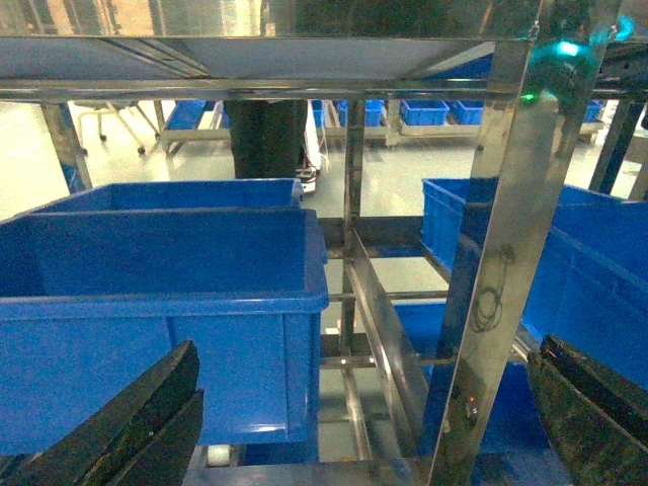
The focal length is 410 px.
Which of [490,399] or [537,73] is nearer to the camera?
[537,73]

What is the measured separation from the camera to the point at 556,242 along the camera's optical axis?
0.51 meters

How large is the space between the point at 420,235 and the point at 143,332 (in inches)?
31.90

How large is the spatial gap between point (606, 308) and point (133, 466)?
487 millimetres

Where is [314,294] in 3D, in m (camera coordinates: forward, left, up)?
(0.350, 0.017, -0.035)

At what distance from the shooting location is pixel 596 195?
0.84 meters

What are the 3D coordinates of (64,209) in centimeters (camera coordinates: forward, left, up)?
(78.1, 51.7, 8.6)

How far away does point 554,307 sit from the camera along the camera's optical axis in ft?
1.74

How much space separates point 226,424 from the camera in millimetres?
411

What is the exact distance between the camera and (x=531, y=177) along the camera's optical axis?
0.22 metres

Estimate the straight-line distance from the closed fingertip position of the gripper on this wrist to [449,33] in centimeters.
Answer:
14.8

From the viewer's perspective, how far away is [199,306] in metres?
0.34

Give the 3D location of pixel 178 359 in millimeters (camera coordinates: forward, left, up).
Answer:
(91, 34, -24)

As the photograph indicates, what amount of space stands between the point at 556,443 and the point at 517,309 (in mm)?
189

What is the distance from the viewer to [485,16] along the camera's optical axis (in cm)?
17.5

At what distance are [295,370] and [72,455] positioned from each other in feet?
1.09

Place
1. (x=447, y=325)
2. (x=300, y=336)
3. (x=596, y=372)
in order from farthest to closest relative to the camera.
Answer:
(x=300, y=336) > (x=447, y=325) > (x=596, y=372)

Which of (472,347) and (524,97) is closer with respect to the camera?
(524,97)

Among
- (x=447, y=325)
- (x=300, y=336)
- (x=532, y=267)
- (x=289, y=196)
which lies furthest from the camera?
(x=289, y=196)

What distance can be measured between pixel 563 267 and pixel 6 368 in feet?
1.96

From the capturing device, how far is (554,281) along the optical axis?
0.52m

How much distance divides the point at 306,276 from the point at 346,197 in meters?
0.65

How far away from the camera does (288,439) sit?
0.41m

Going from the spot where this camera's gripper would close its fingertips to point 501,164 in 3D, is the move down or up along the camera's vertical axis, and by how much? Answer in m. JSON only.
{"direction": "up", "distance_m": 0.069}

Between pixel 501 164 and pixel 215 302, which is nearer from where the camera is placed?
pixel 501 164

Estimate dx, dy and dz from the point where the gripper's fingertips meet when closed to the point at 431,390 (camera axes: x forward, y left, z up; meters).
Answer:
(0.241, -0.073, -0.092)

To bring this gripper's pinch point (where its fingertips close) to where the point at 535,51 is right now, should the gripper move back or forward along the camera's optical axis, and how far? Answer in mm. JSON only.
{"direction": "forward", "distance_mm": 85}
